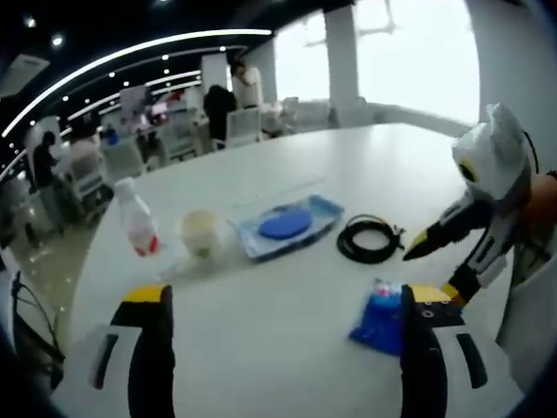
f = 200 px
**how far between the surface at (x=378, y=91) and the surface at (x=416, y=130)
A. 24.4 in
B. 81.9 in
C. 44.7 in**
C.

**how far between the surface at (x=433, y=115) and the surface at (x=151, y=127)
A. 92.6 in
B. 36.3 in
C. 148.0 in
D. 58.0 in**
C.

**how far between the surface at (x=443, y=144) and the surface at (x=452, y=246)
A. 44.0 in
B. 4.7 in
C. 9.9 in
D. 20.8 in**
A.

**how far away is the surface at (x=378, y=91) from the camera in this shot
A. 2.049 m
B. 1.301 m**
A.

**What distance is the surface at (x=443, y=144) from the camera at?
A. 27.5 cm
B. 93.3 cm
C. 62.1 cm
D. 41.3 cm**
B.

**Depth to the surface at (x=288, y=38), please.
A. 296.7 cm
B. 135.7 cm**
A.

